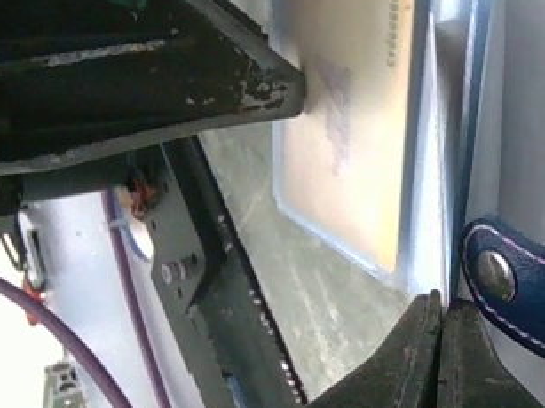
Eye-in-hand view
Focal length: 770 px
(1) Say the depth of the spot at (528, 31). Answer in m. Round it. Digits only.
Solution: 0.14
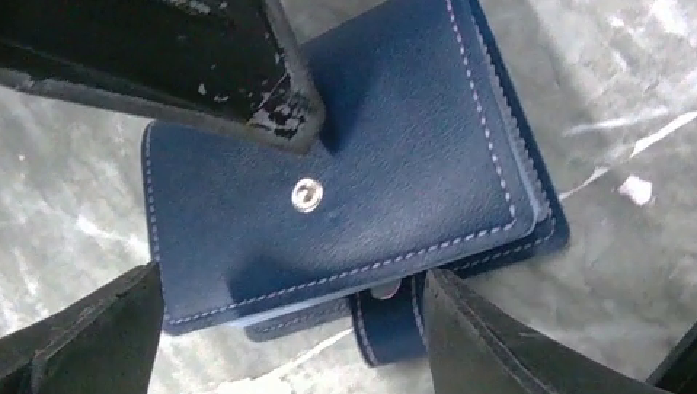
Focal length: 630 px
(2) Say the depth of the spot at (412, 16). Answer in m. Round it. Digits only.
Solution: 0.16
